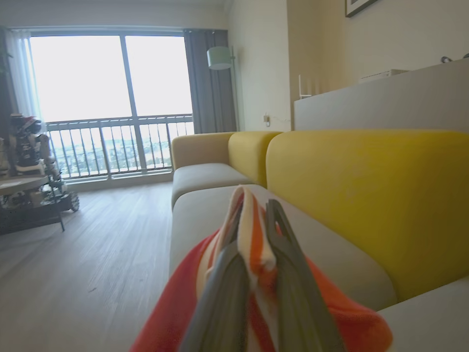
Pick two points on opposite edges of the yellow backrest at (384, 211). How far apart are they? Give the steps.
Actual size ~ 42.3 cm
Endpoints: (384, 130), (384, 269)
Size in pixels = 269 - 130 = 139 px
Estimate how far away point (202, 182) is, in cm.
171.9
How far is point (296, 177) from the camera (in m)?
1.194
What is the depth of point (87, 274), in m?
1.307
